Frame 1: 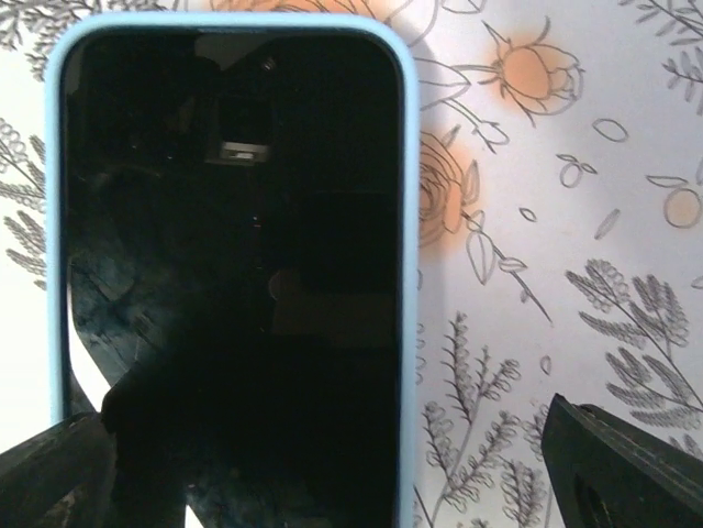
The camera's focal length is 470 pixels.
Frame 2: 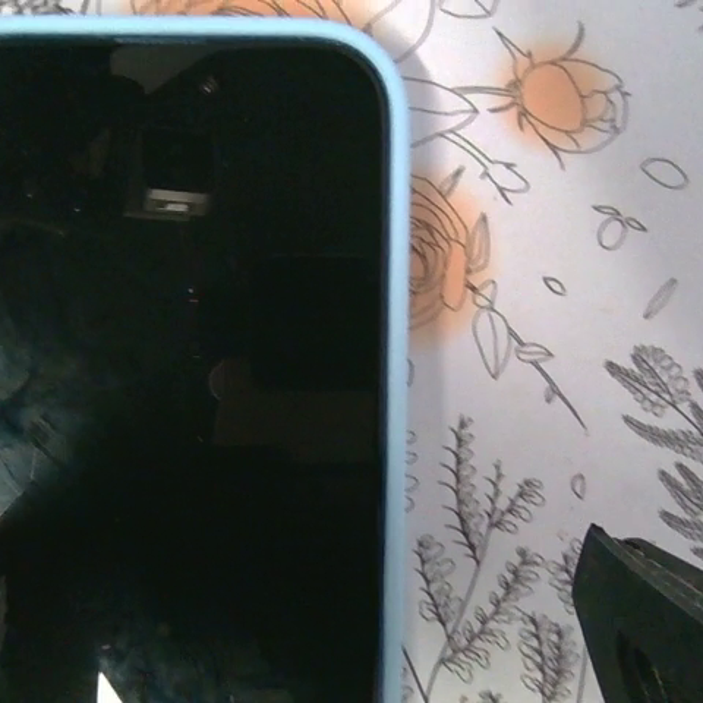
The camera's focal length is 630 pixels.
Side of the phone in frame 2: left.
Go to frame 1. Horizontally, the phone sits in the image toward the left.
